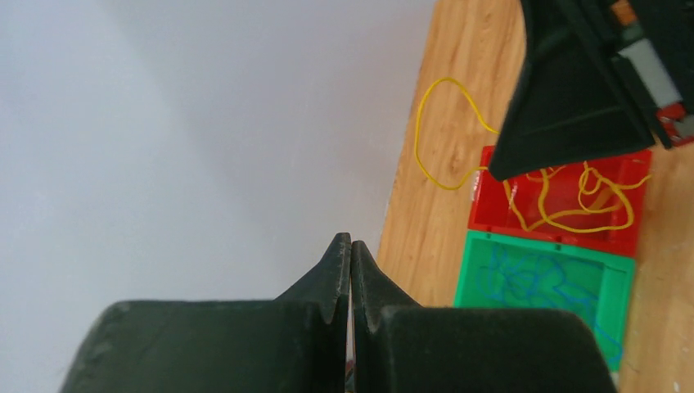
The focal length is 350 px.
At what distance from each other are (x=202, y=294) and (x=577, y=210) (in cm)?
55.6

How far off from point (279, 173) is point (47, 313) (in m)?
0.365

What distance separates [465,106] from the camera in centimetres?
63.7

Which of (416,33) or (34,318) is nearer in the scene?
(34,318)

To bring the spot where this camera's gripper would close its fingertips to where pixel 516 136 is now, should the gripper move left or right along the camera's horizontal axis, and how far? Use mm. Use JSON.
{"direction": "right", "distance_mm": 88}

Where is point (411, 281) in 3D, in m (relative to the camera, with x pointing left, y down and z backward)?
(-0.108, 0.151, -0.658)

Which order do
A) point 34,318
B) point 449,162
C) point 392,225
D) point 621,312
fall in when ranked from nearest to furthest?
point 621,312 < point 34,318 < point 449,162 < point 392,225

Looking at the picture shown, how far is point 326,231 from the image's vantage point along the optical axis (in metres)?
0.676

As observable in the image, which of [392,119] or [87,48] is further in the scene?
[392,119]

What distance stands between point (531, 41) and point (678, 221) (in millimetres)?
365

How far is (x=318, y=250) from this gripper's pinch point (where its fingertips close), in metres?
0.532

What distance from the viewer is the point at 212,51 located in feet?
1.727

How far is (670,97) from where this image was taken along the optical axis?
0.424ft

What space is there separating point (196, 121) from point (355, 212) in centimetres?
33.3

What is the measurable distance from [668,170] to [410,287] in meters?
0.413

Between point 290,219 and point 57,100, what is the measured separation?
0.358 meters

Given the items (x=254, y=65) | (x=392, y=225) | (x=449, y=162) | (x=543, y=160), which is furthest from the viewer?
(x=392, y=225)

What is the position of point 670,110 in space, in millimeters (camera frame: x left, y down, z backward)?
(-120, -34, -132)

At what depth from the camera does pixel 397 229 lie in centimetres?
71.6

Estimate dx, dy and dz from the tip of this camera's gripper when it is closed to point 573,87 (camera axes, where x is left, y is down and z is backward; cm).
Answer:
(-9.8, -6.9, -0.6)

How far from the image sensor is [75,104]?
0.444 metres

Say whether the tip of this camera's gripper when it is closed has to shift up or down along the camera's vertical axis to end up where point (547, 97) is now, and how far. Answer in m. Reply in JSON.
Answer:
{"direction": "up", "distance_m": 0.067}

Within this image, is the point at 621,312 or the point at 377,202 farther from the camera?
the point at 377,202

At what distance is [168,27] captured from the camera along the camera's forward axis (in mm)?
491

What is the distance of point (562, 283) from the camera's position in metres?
0.447

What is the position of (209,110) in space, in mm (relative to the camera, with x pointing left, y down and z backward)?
(218, -136, -535)

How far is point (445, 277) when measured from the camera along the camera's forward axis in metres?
0.598
